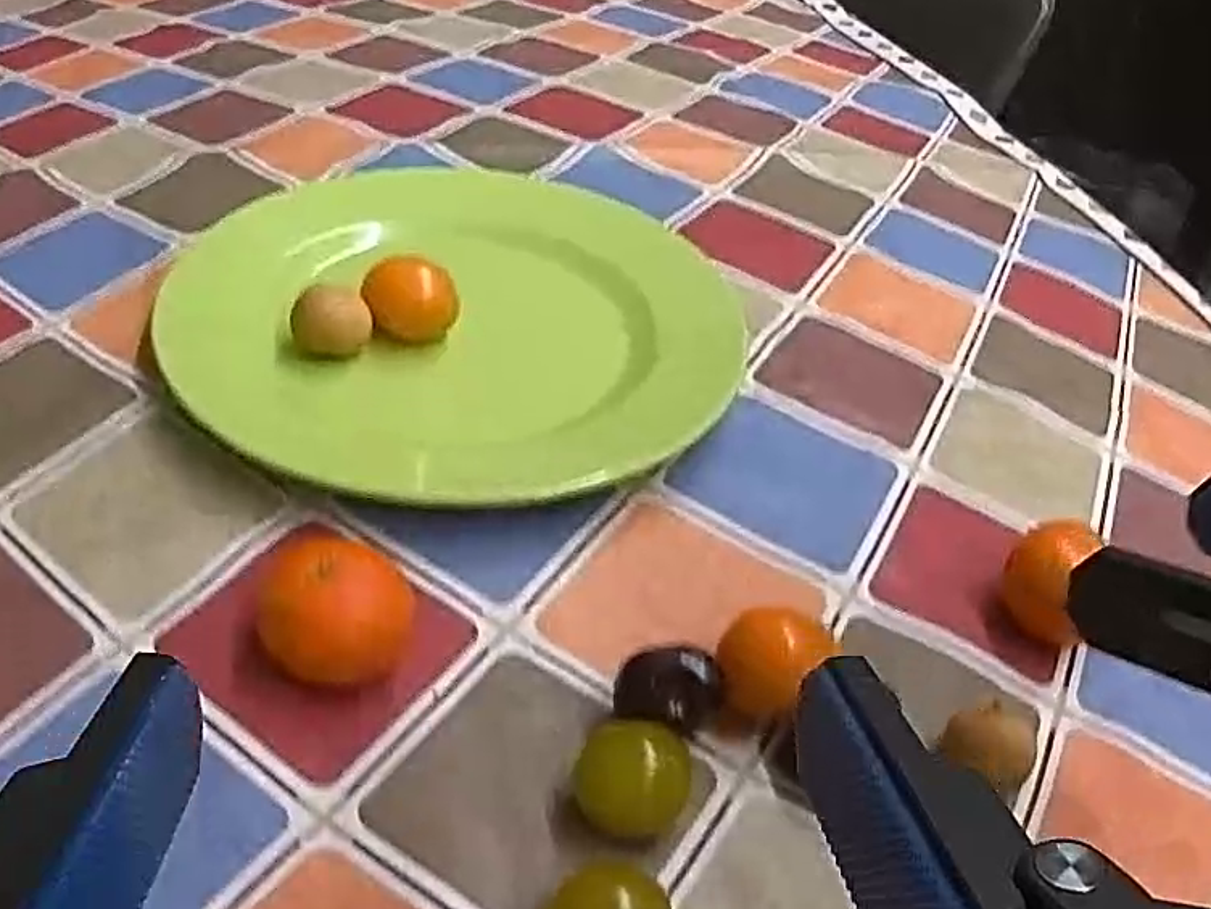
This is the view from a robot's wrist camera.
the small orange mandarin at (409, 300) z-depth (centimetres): 36
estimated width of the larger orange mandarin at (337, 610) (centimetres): 4
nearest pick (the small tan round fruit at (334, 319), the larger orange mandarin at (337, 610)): larger orange mandarin
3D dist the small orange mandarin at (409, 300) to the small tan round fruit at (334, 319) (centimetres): 3
